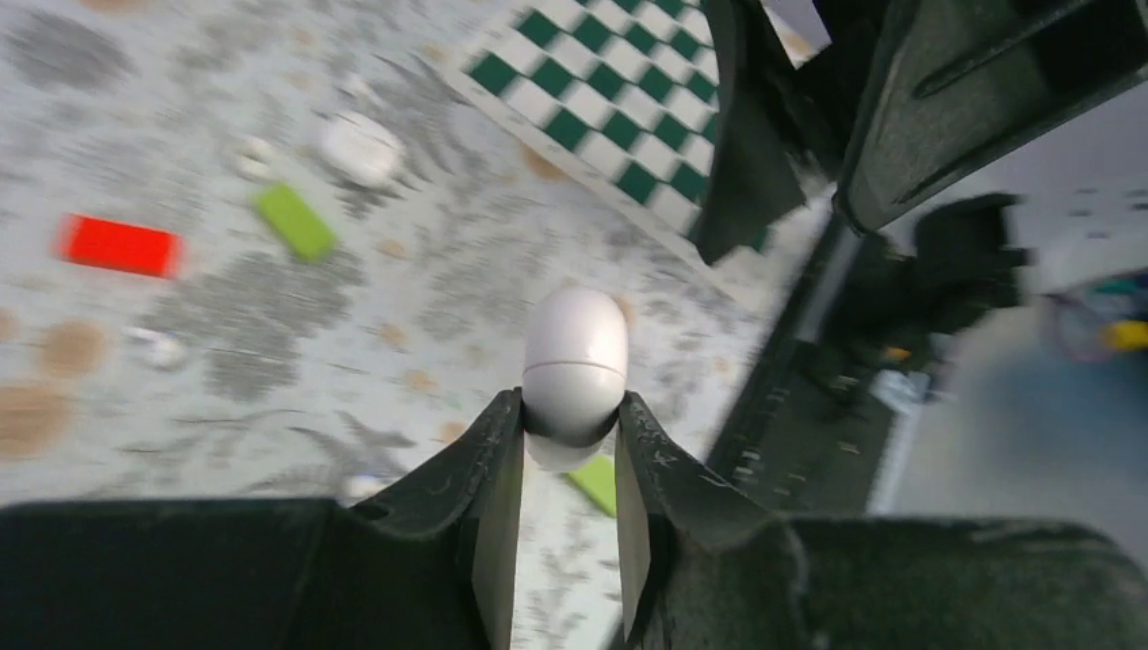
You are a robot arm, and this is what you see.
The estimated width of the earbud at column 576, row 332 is 0.023 m.
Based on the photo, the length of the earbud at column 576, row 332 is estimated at 0.043 m.
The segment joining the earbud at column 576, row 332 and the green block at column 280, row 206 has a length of 0.314 m.
